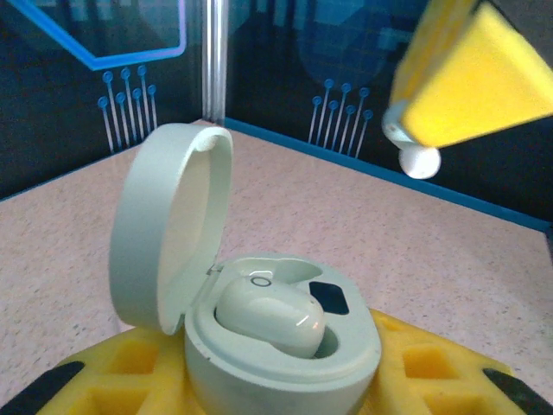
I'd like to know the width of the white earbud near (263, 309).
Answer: 0.012 metres.
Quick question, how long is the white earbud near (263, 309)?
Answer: 0.020 metres.
